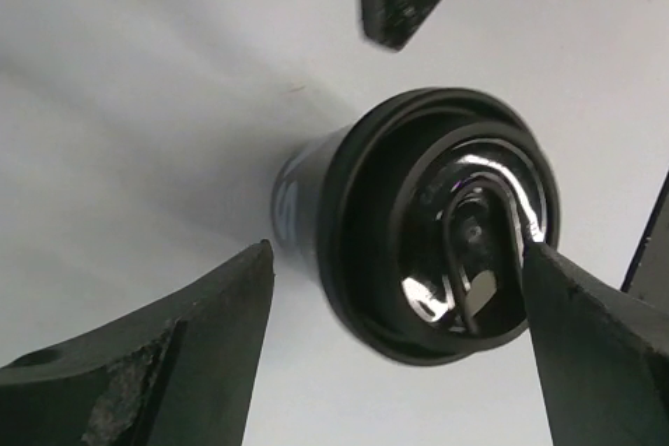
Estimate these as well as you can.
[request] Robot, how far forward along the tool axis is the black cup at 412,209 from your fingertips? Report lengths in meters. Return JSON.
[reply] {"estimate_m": 0.014}
